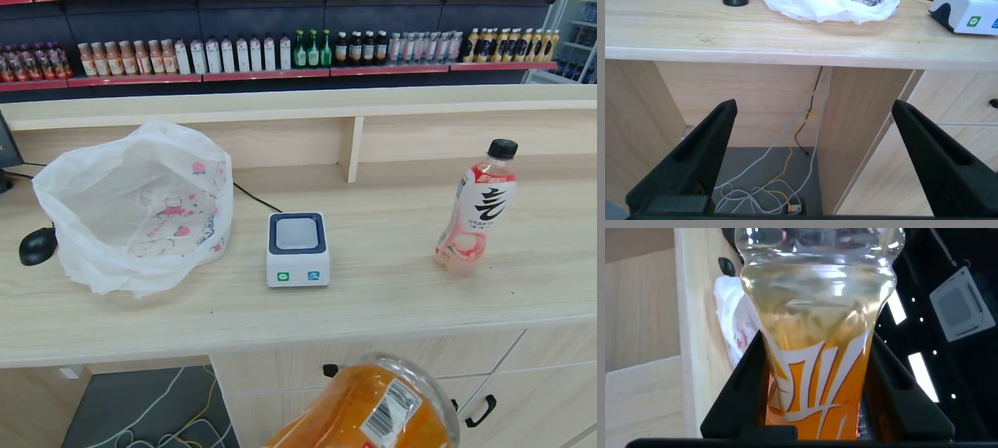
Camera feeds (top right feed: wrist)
**Question:** How far away does the bag at (832,9) sit from the point where this was shot?
**Answer:** approx. 34.3 cm

**Question:** From the camera, how far is the spot at (771,22)?
**Answer:** approx. 36.5 cm

**Question:** What distance separates the spot at (784,25) from the bag at (832,9)?
**Answer:** approx. 8.9 cm

**Question:** Depth estimate for the spot at (768,128), please.
**Answer:** approx. 114.9 cm

**Question:** Measure how far the spot at (621,113) and the spot at (771,22) are from each other.
**Answer:** approx. 62.8 cm

**Question:** Is the spot at (692,39) less than 16 cm out from the lens? (yes/no)
**Answer:** no

